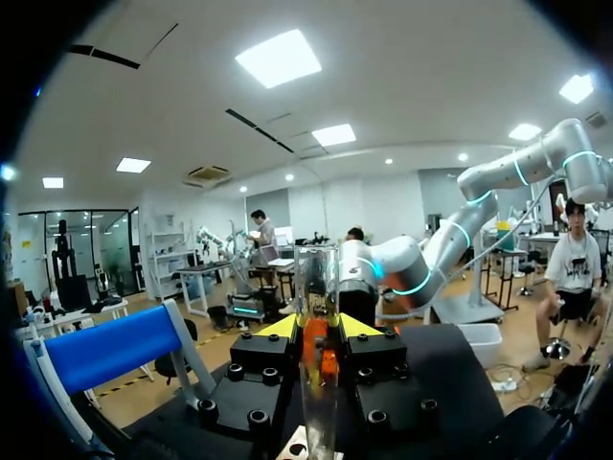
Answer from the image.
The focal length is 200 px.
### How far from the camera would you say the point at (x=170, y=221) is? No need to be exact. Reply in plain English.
The point at (x=170, y=221) sits 12 ft from the camera.

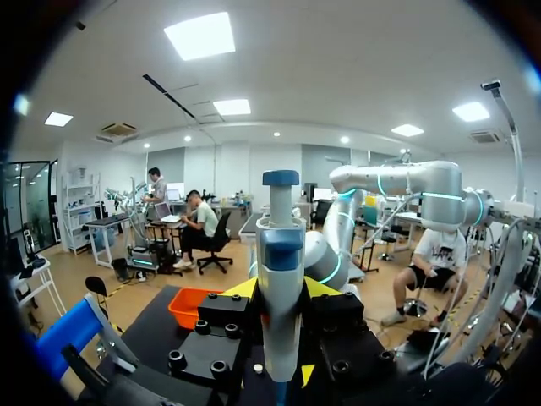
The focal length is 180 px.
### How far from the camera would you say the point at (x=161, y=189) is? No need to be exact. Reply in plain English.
The point at (x=161, y=189) sits 9 ft from the camera.

